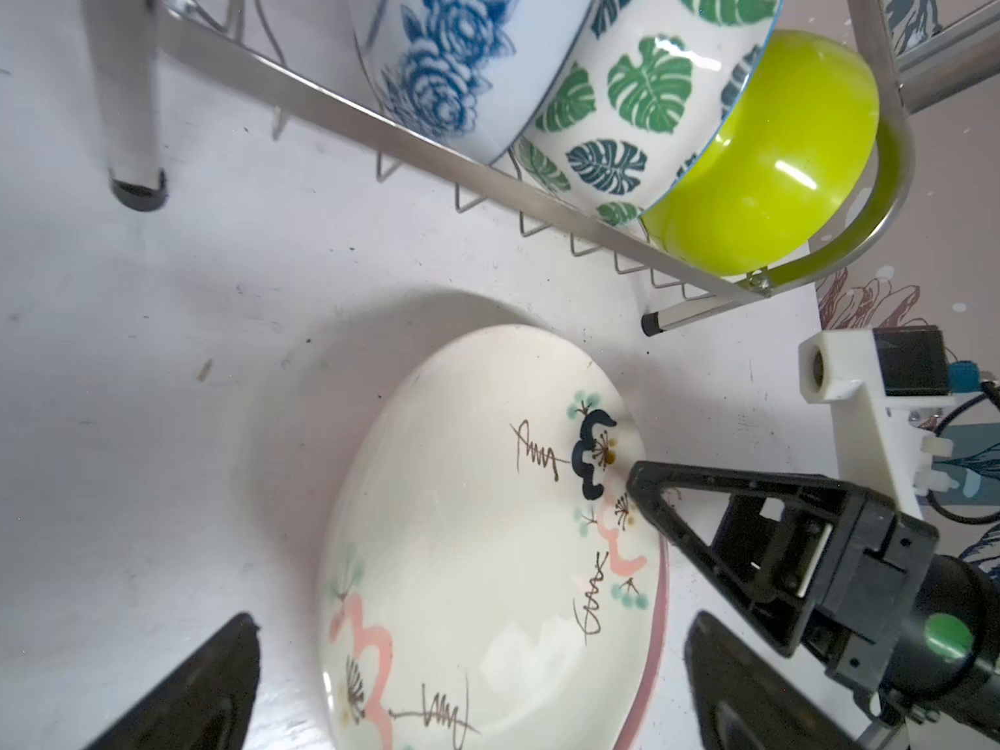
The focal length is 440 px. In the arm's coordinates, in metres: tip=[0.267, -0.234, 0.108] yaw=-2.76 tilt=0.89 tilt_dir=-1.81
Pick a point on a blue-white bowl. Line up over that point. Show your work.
Blue-white bowl: pixel (461, 60)
Going straight down, the gripper lands at: (342, 579)
Error right in the image ~ -0.005 m (as if seen from straight overhead; perspective puts the point's pixel right of the landing spot)
Error up in the image ~ 0.129 m
Image right, in the arm's axes = (cos(yaw), sin(yaw)) = (cos(-2.76), sin(-2.76)) = (-0.928, -0.372)
Image up, in the arm's axes = (-sin(yaw), cos(yaw)) = (0.372, -0.928)
Move = error right * image right + error up * image up = -0.005 * (-0.928, -0.372) + 0.129 * (0.372, -0.928) = (0.053, -0.118) m
Goal = tip + move = (0.267, -0.234) + (0.053, -0.118) = (0.320, -0.352) m
Distance to move = sqrt(0.053**2 + (-0.118)**2) = 0.129 m
Lined up to begin with (within 0.02 m)? 0.129 >= 0.02, so no
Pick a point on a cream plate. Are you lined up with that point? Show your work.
Cream plate: pixel (496, 568)
Going straight down, the gripper lands at: (342, 579)
Error right in the image ~ 0.077 m
Error up in the image ~ -0.005 m (as if seen from straight overhead; perspective puts the point's pixel above the landing spot)
Image right, in the arm's axes = (cos(yaw), sin(yaw)) = (cos(-2.76), sin(-2.76)) = (-0.928, -0.372)
Image up, in the arm's axes = (-sin(yaw), cos(yaw)) = (0.372, -0.928)
Move = error right * image right + error up * image up = 0.077 * (-0.928, -0.372) + (-0.005) * (0.372, -0.928) = (-0.073, -0.024) m
Goal = tip + move = (0.267, -0.234) + (-0.073, -0.024) = (0.194, -0.258) m
Distance to move = sqrt((-0.073)**2 + (-0.024)**2) = 0.077 m
Lined up (within 0.02 m)? 0.077 >= 0.02, so no
